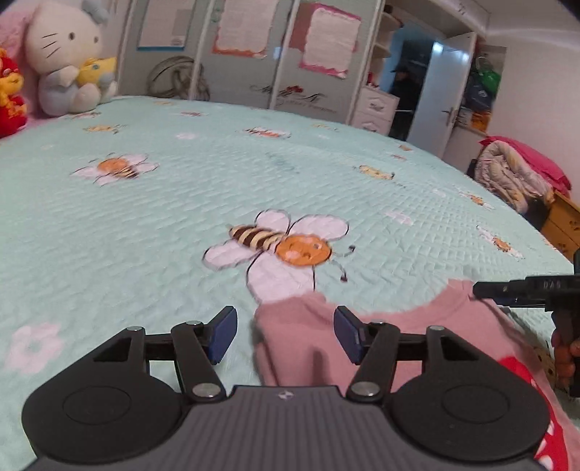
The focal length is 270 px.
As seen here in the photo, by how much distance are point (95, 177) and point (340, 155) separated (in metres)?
0.60

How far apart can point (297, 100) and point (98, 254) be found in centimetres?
225.4

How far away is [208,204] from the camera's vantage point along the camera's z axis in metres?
0.33

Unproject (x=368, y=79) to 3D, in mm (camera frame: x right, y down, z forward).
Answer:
(771, -1547, 2081)

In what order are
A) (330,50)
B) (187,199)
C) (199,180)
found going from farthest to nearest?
1. (330,50)
2. (199,180)
3. (187,199)

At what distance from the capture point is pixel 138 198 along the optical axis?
305 millimetres

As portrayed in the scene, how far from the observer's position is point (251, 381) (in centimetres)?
15.4

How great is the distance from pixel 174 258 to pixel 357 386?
20.8cm

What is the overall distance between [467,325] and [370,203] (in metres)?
0.29

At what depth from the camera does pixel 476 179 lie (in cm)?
150.3

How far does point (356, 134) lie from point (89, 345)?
1245 mm

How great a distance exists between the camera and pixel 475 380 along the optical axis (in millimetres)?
54

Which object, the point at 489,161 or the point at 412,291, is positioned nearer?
the point at 412,291

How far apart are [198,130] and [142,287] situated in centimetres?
57.5

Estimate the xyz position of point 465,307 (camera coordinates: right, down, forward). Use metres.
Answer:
(0.191, 0.066, 0.234)

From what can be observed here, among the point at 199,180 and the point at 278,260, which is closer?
the point at 278,260

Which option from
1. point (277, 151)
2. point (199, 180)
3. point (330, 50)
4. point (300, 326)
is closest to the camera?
point (300, 326)

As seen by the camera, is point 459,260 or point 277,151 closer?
point 459,260

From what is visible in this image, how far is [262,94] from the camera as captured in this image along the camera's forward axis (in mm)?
2013

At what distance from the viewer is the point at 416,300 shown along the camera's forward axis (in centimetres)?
25.4

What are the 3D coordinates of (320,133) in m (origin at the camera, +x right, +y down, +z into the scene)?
(0.132, -0.422, 0.948)

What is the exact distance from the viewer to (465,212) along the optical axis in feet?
1.95

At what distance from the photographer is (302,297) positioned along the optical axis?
20.7 centimetres
